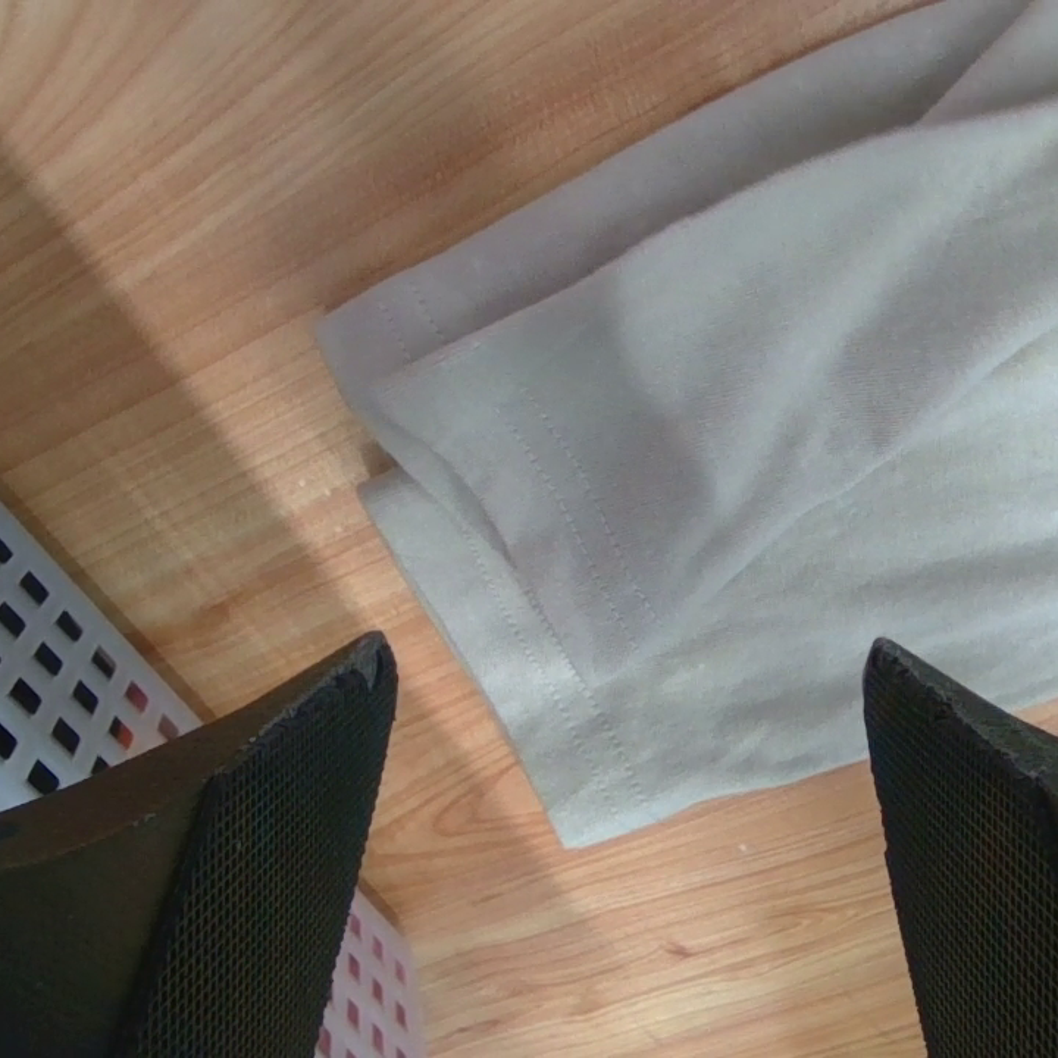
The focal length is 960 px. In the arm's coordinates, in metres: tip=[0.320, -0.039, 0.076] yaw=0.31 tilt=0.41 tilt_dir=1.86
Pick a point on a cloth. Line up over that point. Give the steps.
Cloth: pixel (1011, 362)
Where the gripper would land: (625, 483)
Gap right in the image ≈ 0.080 m
Gap up in the image ≈ 0.028 m
Image right, in the arm's axes = (cos(yaw), sin(yaw)) = (cos(0.31), sin(0.31)) = (0.952, 0.305)
Image up, in the arm's axes = (-sin(yaw), cos(yaw)) = (-0.305, 0.952)
Move = gap right × image right + gap up × image up = 0.080 × (0.952, 0.305) + 0.028 × (-0.305, 0.952) = (0.068, 0.051) m
Target = tip + move = (0.320, -0.039) + (0.068, 0.051) = (0.388, 0.012) m
Length of the move = √(0.068² + 0.051²) = 0.085 m
Lined up already (within 0.02 m)? 0.085 ≥ 0.02, so no
